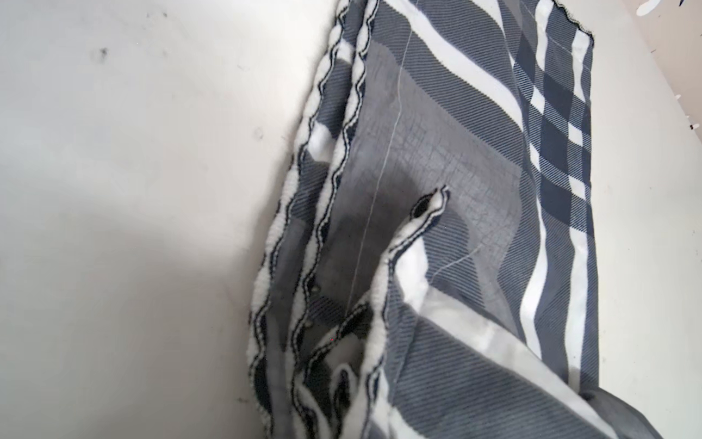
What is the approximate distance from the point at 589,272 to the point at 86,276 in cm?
25.5

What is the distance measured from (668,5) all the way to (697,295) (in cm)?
31.8

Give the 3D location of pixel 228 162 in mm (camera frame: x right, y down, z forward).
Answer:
(-36, -15, 105)

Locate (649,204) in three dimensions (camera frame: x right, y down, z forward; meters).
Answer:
(0.284, -0.011, 0.367)

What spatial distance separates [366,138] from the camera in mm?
135

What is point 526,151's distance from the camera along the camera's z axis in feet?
0.671

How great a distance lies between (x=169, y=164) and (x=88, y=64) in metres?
0.028

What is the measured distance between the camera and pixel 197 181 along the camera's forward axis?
99 millimetres

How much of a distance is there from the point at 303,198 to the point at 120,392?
6.9cm

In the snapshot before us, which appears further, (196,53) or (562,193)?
(562,193)

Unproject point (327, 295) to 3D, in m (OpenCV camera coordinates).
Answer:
(-0.008, 0.023, 0.113)

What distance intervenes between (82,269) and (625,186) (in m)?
0.389

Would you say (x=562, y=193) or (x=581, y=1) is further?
(x=581, y=1)

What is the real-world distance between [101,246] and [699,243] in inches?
24.59

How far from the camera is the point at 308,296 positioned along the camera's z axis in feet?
0.357

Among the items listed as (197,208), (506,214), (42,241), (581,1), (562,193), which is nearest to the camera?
(42,241)

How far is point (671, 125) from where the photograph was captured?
19.70 inches

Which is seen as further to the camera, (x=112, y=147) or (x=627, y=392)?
(x=627, y=392)

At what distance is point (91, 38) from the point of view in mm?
90

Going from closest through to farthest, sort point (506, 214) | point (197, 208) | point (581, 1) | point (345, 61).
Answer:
point (197, 208) < point (345, 61) < point (506, 214) < point (581, 1)

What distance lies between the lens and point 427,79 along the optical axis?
0.538 feet

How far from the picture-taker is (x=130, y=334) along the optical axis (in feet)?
0.263

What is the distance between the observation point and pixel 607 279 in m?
0.260
